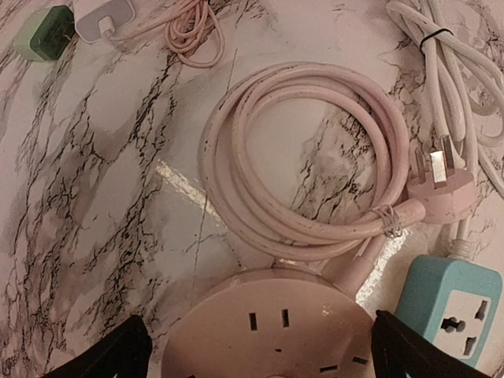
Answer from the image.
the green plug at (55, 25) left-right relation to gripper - left
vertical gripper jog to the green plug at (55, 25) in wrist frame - up: 14.7 centimetres
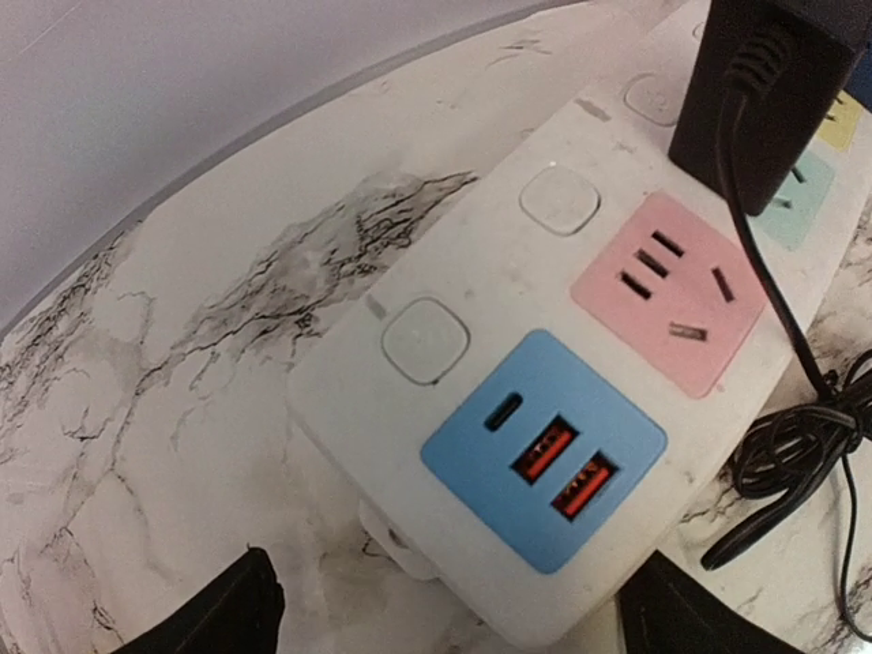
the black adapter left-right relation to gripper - right
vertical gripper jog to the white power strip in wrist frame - up: 5.3 centimetres
